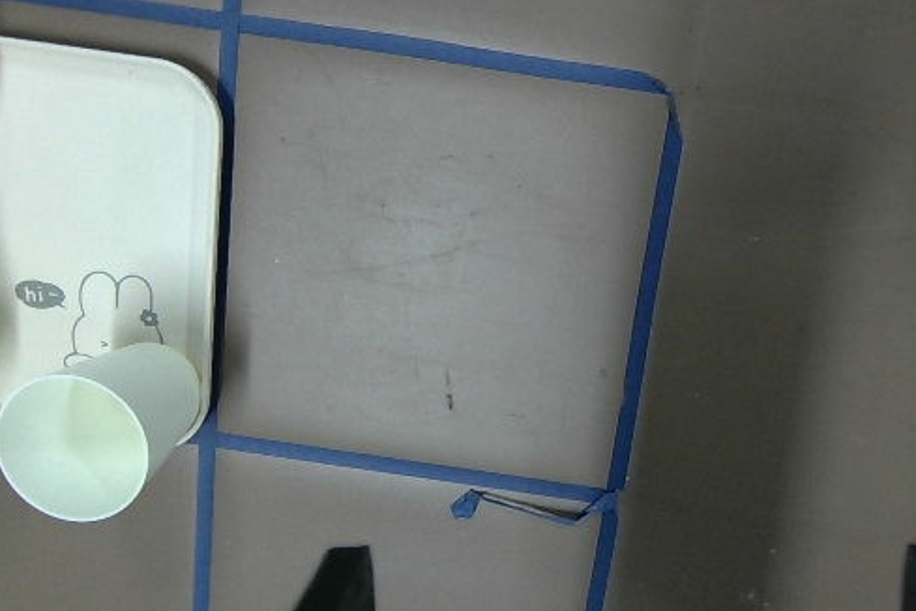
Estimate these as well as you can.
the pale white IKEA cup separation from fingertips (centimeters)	42.8
